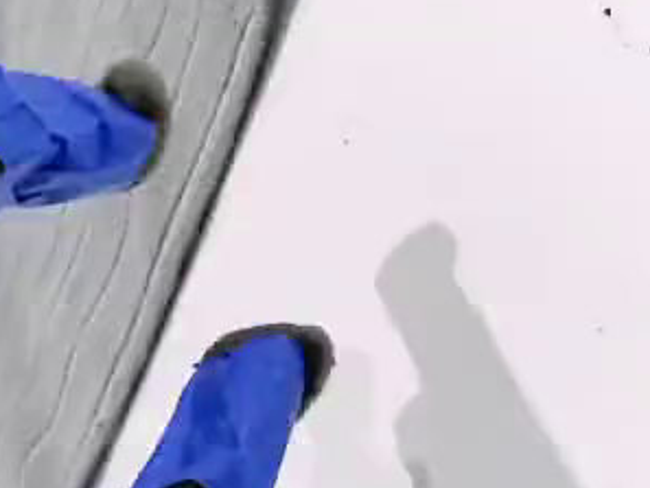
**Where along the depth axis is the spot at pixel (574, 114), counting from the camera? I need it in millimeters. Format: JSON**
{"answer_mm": 131}

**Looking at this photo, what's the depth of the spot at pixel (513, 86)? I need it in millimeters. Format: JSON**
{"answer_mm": 141}

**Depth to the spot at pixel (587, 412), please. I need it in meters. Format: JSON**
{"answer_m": 0.124}

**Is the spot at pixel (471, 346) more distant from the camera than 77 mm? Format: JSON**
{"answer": true}

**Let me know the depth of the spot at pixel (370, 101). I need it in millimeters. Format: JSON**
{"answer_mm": 167}

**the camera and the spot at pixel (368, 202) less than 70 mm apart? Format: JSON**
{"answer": false}

